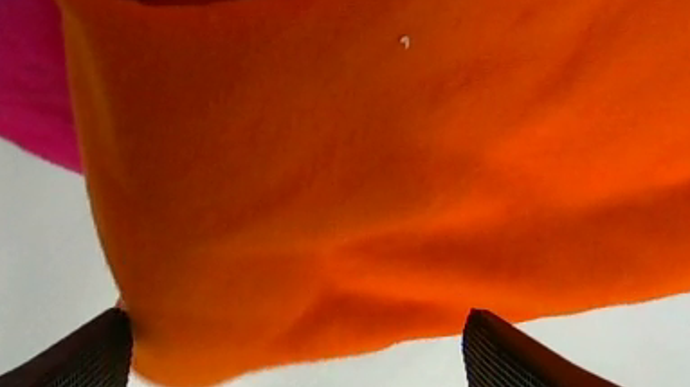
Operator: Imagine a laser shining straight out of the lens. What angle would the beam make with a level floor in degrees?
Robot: 54
